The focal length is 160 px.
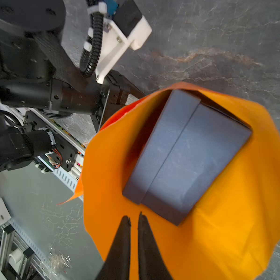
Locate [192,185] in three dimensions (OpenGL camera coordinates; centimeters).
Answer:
(5.1, -4.2, -15.9)

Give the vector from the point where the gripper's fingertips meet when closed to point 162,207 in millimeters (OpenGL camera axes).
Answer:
(29, -20, -77)

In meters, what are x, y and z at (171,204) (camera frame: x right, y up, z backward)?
(0.033, -0.064, -0.170)

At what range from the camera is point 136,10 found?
173mm

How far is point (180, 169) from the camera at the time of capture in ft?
0.511

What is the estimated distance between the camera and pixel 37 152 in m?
0.361

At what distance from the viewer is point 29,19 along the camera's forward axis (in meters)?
0.105

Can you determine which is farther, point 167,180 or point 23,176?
point 23,176

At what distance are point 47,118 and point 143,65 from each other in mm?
307

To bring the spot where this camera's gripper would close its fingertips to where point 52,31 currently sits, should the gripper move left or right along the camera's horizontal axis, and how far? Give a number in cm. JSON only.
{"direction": "left", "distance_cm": 6.1}

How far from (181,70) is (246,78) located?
3.74 inches

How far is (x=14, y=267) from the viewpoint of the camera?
25.90 inches

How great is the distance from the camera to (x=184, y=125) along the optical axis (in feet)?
0.466

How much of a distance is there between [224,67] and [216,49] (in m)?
0.029

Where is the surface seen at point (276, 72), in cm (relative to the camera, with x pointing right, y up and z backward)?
(18.8, 8.9, -22.3)

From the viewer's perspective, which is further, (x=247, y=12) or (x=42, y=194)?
(x=42, y=194)

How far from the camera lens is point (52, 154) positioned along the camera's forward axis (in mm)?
427

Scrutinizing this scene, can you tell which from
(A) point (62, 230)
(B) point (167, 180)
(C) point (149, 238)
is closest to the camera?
(C) point (149, 238)

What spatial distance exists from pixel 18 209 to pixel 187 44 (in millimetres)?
730

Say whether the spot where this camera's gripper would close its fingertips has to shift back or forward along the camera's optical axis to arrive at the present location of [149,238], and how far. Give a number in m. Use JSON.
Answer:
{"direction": "back", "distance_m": 0.022}

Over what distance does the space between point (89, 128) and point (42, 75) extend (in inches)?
8.96

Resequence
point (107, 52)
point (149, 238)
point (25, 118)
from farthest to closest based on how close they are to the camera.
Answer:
point (25, 118) → point (107, 52) → point (149, 238)

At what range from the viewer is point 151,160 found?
0.158 meters

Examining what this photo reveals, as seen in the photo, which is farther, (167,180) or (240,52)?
(240,52)

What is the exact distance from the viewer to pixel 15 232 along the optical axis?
62.0 cm

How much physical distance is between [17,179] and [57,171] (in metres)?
0.213

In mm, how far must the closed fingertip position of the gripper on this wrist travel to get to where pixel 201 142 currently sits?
89
